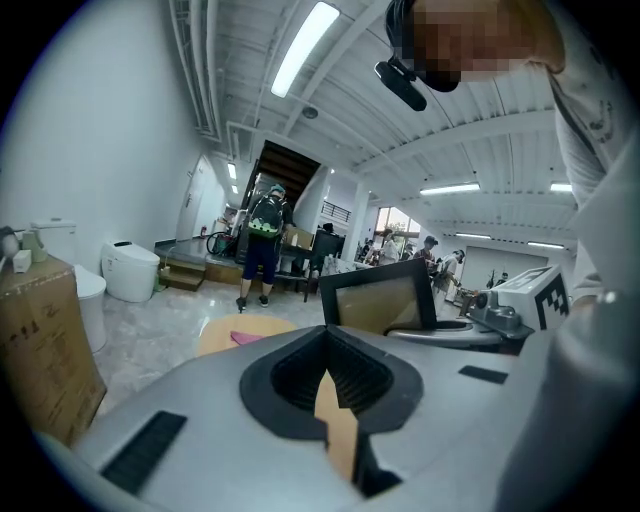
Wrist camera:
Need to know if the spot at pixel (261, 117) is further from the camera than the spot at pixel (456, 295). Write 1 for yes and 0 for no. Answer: 0
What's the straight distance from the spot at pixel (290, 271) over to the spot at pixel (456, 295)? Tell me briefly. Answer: Straight line: 20ft.
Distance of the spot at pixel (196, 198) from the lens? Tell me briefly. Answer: Its depth is about 10ft.
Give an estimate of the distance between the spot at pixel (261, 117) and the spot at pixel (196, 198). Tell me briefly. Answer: Looks like 8ft.
